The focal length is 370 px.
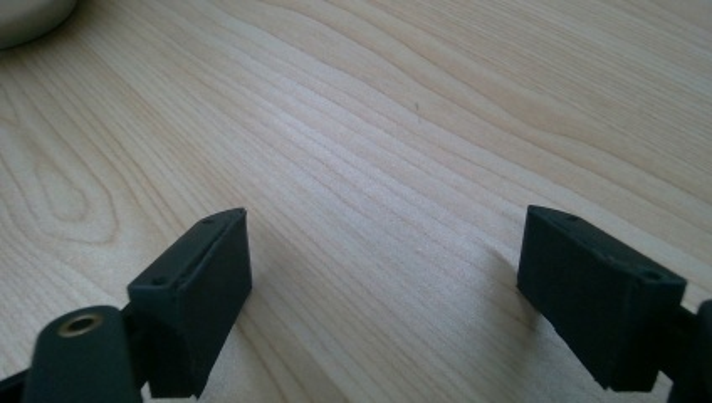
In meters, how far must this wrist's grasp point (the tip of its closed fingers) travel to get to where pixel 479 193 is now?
0.03

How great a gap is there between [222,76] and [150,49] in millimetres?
36

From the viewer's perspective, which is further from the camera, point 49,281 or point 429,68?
point 429,68

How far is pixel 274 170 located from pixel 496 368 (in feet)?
0.28

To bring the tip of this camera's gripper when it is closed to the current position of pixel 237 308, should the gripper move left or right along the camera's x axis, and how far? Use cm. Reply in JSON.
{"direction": "left", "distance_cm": 3.4}

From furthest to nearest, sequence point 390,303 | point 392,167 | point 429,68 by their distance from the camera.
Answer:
point 429,68 > point 392,167 > point 390,303

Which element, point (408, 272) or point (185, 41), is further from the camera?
point (185, 41)

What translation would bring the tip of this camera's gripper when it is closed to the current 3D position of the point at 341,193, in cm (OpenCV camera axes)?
(-1.3, -0.9, 0.5)

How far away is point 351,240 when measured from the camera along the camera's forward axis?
0.357 ft

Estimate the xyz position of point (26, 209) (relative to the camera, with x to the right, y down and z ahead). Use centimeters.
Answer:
(-10.3, 0.2, 11.3)

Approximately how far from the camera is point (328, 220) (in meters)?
0.11

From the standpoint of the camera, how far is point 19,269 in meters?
0.10

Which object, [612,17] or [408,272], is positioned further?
[612,17]

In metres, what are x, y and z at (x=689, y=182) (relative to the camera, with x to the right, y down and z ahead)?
(0.111, -0.006, 0.120)

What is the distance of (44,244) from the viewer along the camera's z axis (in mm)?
107

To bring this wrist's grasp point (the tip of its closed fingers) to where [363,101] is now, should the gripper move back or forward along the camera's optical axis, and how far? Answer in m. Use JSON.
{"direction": "forward", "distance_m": 0.024}

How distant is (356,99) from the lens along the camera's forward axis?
0.450ft

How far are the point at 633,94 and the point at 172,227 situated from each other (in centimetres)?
17.3

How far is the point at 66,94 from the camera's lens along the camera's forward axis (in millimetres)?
137

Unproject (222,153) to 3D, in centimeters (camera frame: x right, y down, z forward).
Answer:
(-4.5, -1.6, 12.4)

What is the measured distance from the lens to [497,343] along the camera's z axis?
9.5 centimetres

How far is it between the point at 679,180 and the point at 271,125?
0.459 ft

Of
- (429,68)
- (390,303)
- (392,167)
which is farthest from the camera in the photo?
(429,68)

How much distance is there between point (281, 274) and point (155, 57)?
10.9cm

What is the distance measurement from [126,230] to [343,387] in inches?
3.09

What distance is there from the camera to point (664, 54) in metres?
0.15

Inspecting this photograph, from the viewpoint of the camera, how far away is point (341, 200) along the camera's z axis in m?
0.12
